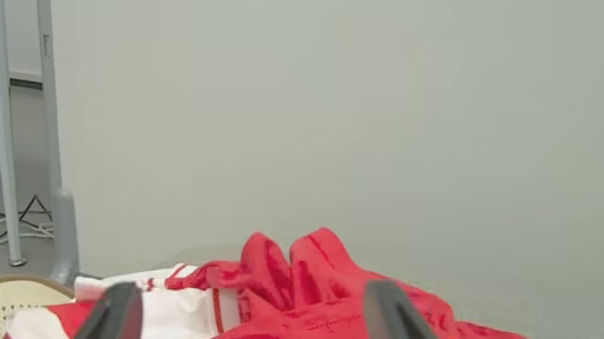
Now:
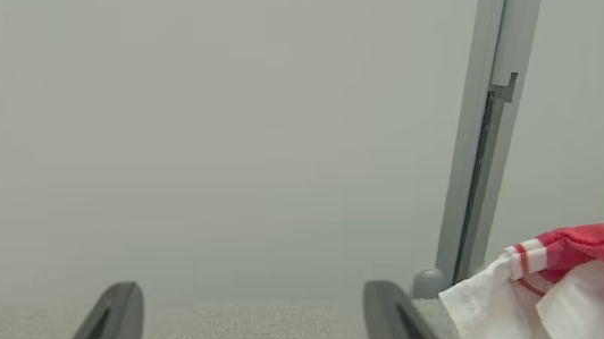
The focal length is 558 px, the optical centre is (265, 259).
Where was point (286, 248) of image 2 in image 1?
[506, 261]
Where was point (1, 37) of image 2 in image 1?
[303, 41]
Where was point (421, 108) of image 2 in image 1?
out of view
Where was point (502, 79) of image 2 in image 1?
out of view
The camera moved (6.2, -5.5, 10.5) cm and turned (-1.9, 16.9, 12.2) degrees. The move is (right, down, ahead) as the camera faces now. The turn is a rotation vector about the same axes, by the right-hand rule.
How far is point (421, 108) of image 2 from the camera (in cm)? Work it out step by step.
In image 1: out of view, so can't triangulate
Estimated depth ≈ 66.0 cm
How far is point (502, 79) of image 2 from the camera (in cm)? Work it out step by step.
In image 1: out of view, so can't triangulate
Estimated depth ≈ 65.1 cm
